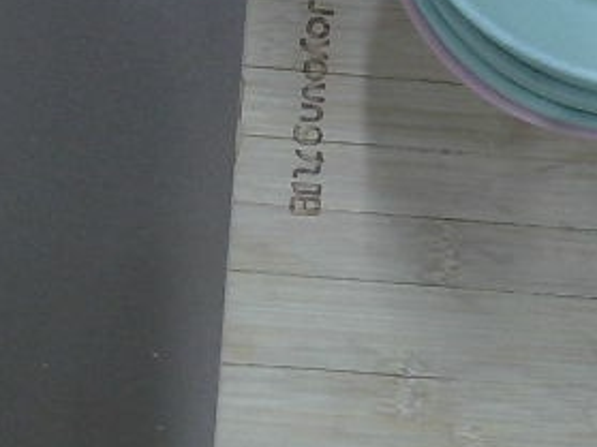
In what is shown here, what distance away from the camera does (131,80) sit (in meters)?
0.339

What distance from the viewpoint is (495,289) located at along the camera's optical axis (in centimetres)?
32.9

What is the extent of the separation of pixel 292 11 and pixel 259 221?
7.0 centimetres

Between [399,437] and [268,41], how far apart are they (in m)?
0.139

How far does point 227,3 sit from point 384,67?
58 millimetres

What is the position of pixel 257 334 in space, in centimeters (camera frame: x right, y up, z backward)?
(-1.3, -3.7, -33.0)

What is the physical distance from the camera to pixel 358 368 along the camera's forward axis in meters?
0.330

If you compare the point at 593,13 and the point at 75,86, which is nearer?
the point at 593,13

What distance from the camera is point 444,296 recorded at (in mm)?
329

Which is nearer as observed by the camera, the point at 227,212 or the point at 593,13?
the point at 593,13

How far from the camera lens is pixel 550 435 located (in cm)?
33.0

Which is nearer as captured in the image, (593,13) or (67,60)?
(593,13)

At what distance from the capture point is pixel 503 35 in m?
0.222

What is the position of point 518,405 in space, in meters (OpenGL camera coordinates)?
(0.074, -0.061, -0.330)

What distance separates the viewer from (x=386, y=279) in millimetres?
329

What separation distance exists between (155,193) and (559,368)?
149 mm

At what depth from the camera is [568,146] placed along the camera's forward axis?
0.329m

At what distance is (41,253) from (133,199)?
0.036m

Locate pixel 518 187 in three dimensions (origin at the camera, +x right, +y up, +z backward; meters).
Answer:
(0.074, 0.012, -0.329)

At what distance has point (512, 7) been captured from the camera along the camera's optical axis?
26.5 centimetres
